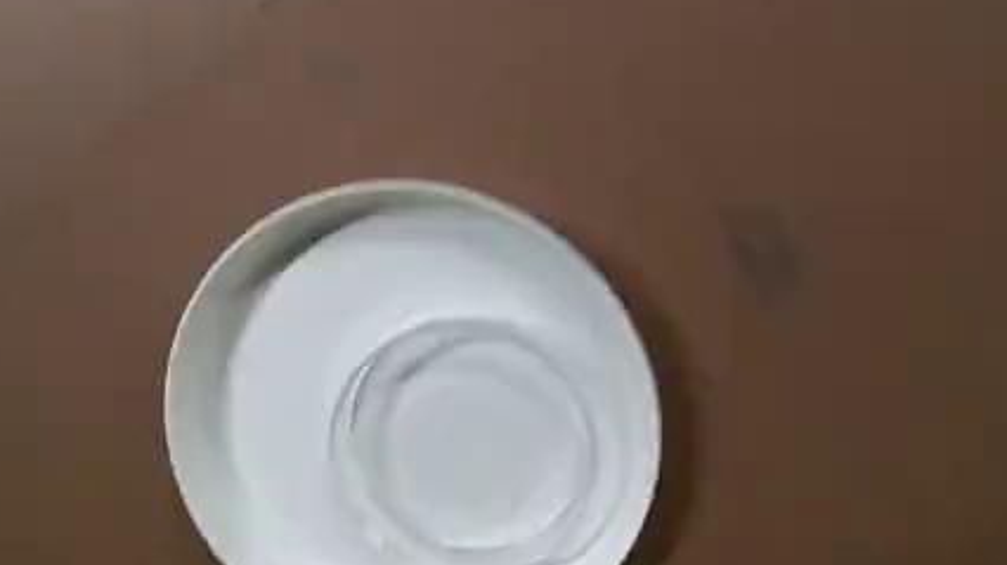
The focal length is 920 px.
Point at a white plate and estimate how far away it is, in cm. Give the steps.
Location: (414, 407)
Edge pixels: (166, 420), (658, 420)
Apparent span = 658 - 166 = 492 px
Actual span: about 18.5 cm
Depth = focal length * actual span / apparent span = 920 * 18.5 / 492 = 34.6 cm
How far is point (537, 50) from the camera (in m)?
0.321
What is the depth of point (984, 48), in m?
0.303
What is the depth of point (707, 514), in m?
0.346
